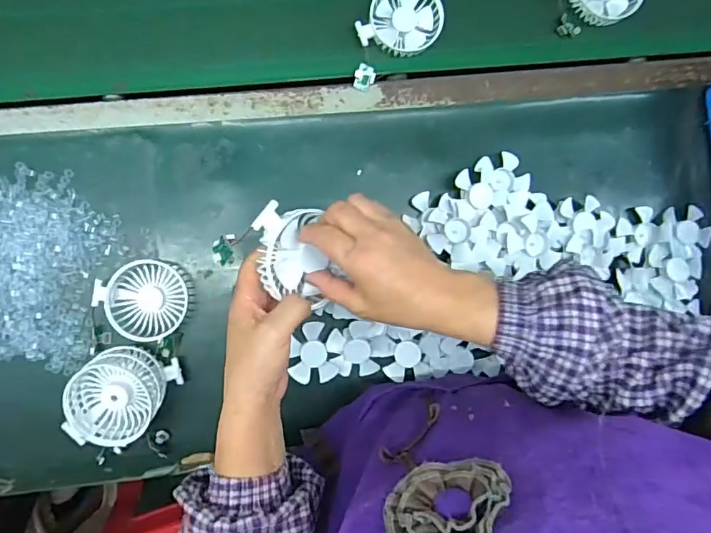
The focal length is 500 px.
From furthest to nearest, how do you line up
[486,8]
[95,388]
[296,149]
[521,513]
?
[486,8], [296,149], [95,388], [521,513]

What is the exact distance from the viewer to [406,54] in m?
0.621

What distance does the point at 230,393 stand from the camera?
398mm

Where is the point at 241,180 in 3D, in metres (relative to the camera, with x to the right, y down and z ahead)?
(-0.141, -0.107, 0.600)

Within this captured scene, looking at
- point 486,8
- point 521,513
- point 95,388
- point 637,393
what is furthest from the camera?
point 486,8

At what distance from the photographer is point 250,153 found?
0.595 meters

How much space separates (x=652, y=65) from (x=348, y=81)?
0.418 metres

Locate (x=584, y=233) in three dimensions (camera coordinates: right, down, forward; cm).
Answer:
(28.4, -4.3, 63.9)

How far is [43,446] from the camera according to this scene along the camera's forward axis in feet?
1.857

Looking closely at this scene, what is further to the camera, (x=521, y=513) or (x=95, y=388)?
(x=95, y=388)

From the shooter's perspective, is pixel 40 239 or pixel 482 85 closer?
pixel 40 239

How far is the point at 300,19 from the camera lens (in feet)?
1.955

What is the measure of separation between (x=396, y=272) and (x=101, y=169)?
397 mm

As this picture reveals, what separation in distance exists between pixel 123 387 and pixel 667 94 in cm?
77.6

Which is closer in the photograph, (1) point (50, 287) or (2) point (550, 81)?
(1) point (50, 287)

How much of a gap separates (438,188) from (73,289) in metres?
0.452

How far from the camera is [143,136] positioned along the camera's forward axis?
57.9 centimetres

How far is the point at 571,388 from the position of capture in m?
0.375

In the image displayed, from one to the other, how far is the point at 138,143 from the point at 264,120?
0.506 feet

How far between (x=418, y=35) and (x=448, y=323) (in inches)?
15.90

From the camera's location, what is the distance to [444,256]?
60.1cm

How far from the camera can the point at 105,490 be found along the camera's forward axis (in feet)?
3.712

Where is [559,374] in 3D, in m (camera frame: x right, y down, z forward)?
(0.144, 0.076, 0.369)
